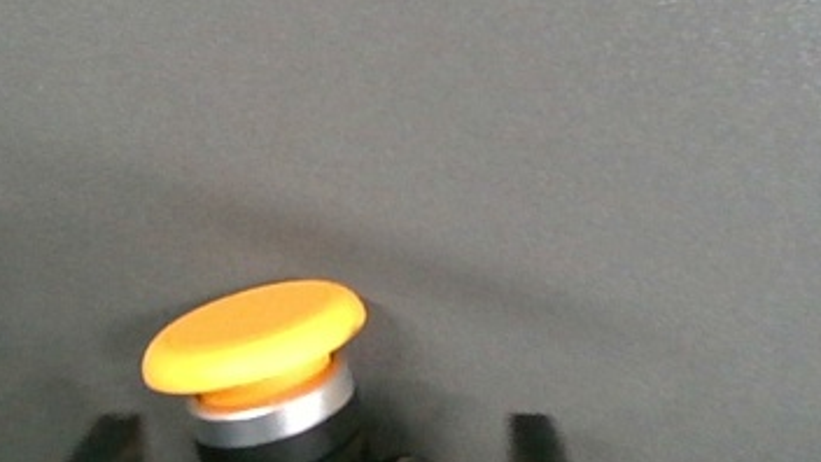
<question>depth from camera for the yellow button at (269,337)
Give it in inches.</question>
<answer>Its depth is about 5.9in.</answer>
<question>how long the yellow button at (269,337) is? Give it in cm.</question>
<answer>It's about 3.8cm long.</answer>
